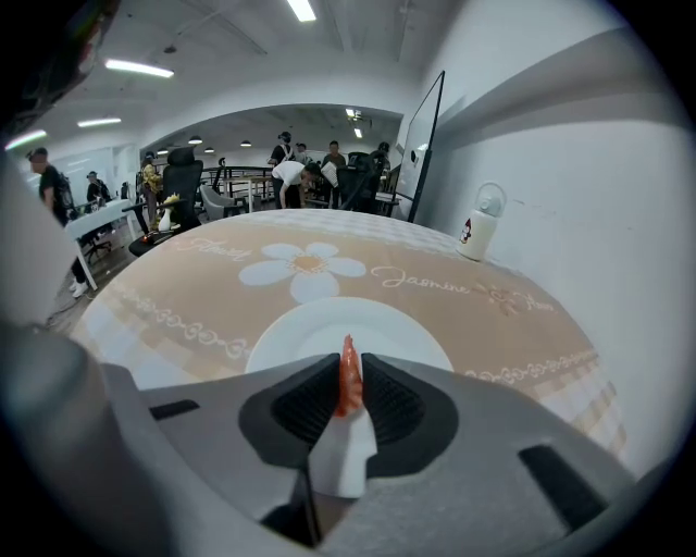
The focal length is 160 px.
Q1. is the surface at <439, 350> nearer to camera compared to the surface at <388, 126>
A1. yes

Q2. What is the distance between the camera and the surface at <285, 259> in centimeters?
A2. 24.9

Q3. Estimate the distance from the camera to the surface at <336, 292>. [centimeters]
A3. 19.8

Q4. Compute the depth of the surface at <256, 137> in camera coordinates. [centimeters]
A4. 405.5

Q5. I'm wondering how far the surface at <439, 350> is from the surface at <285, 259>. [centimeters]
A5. 23.7

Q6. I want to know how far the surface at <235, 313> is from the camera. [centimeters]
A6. 14.1

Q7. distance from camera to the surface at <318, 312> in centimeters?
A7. 15.4

